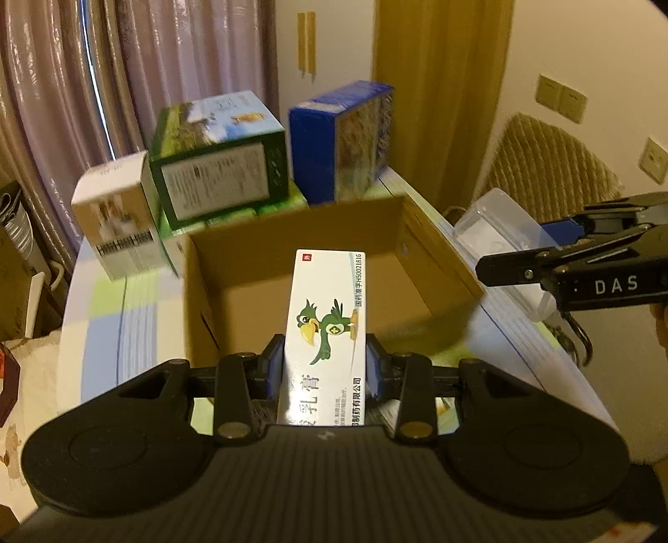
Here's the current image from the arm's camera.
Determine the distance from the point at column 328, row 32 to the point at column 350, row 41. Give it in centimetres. 13.3 centimetres
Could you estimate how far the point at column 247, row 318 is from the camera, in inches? 18.1 inches
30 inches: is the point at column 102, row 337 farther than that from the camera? Nope
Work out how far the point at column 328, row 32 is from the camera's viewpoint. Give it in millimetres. 719 millimetres
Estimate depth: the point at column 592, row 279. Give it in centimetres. 9.3 centimetres
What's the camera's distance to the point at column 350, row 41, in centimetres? 65.0 centimetres
